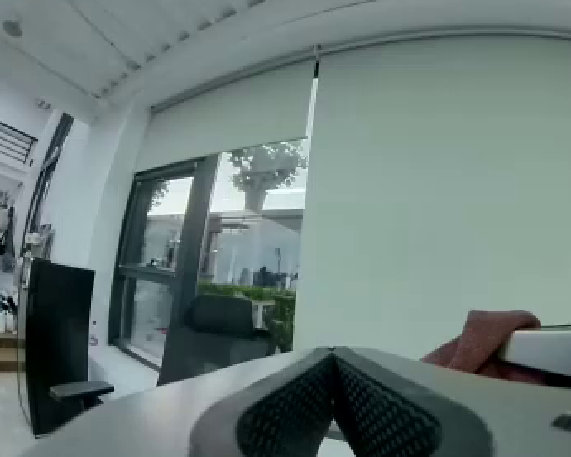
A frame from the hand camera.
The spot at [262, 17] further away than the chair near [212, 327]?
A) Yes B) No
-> A
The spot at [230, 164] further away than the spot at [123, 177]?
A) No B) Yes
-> A
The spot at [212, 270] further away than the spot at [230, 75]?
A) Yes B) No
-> B
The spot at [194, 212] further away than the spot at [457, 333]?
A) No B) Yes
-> B
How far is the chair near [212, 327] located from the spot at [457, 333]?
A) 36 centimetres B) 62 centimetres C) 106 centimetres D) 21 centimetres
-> C
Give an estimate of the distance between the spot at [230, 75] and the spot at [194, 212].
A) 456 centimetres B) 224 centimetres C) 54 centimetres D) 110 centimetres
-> D
